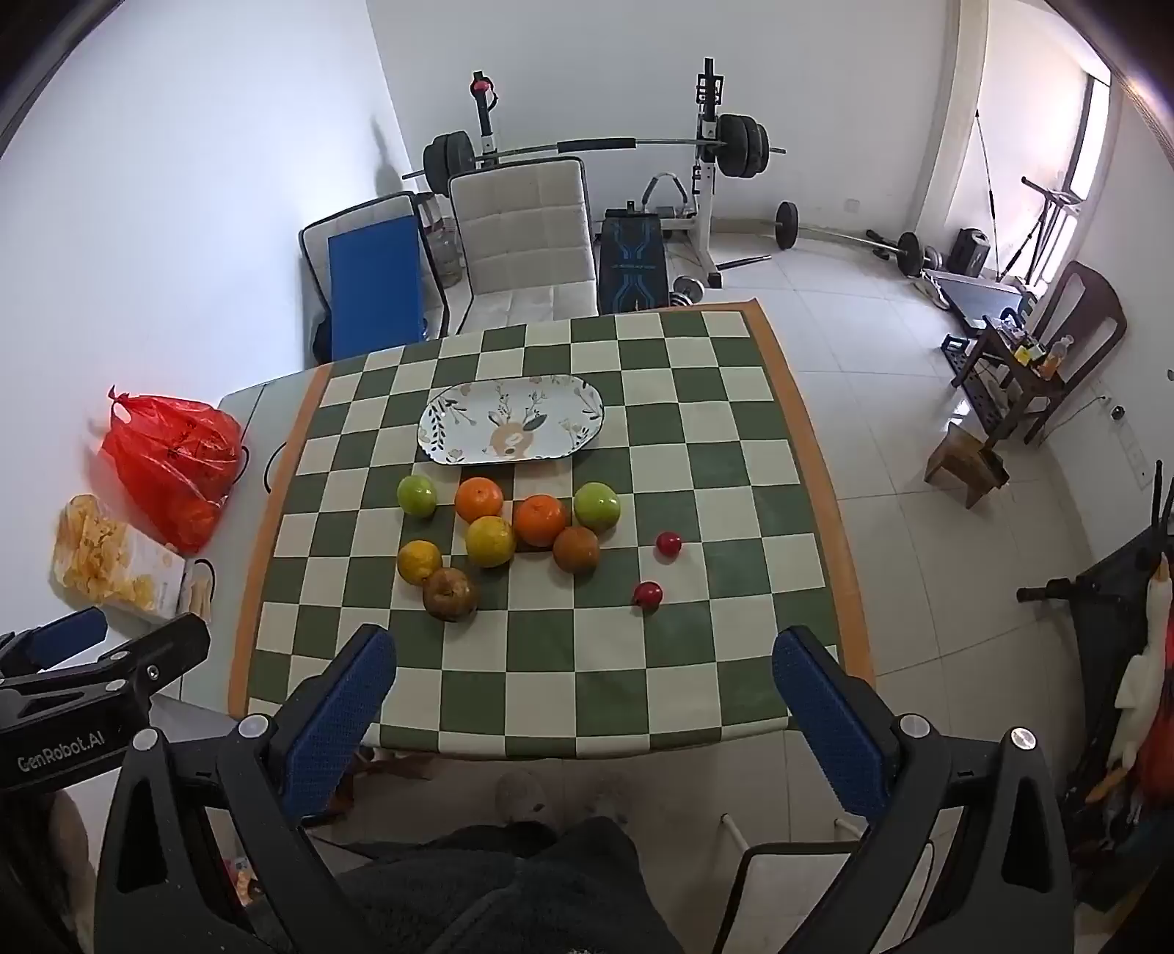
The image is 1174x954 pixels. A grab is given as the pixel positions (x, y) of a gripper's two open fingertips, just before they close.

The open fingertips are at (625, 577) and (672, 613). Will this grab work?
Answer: Yes

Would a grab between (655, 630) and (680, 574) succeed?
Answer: No

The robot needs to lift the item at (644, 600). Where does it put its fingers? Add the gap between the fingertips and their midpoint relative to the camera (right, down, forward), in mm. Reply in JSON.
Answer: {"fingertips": [[624, 591], [672, 600]], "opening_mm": 56, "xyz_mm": [76, 111, 511]}

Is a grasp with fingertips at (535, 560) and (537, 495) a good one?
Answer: Yes

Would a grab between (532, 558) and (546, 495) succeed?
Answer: Yes

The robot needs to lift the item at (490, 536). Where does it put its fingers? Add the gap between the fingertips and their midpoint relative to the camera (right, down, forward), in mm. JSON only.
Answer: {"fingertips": [[535, 556], [606, 550]], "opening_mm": 86, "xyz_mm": [-15, 65, 540]}

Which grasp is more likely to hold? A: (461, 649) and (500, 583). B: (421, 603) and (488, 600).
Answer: B

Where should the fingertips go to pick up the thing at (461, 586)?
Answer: [[430, 625], [475, 573]]

